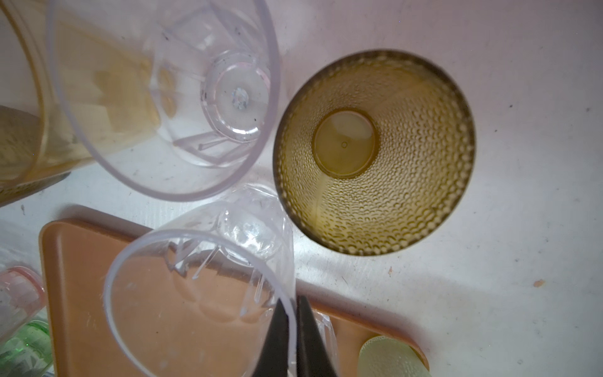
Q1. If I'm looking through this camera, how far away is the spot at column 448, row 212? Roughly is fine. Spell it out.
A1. eight centimetres

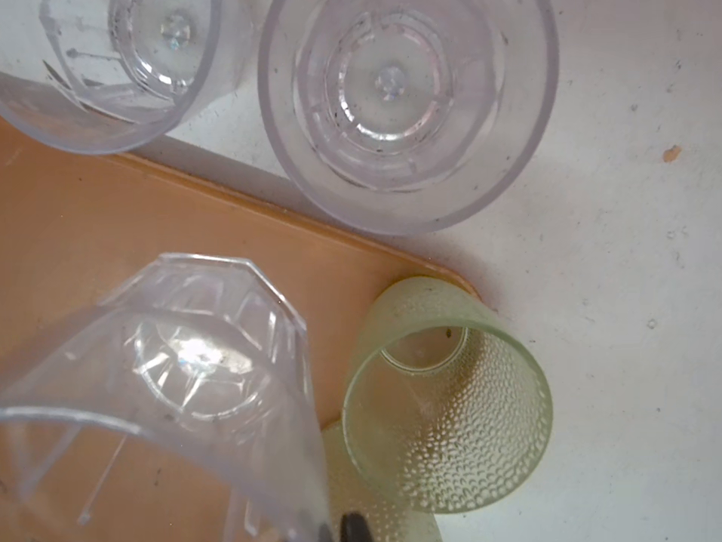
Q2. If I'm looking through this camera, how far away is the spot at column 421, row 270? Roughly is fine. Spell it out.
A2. twenty-five centimetres

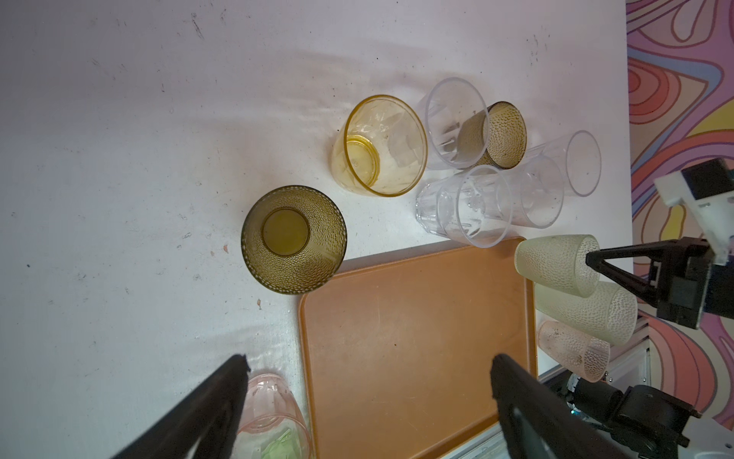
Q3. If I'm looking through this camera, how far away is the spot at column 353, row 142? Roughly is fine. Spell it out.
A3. thirty centimetres

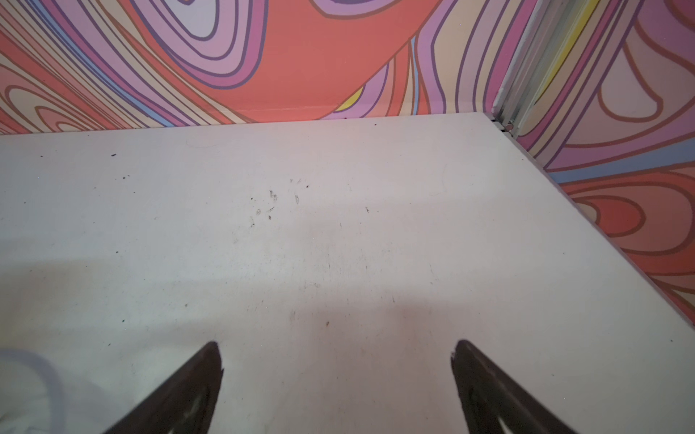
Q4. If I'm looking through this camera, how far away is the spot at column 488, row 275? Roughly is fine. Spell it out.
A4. nineteen centimetres

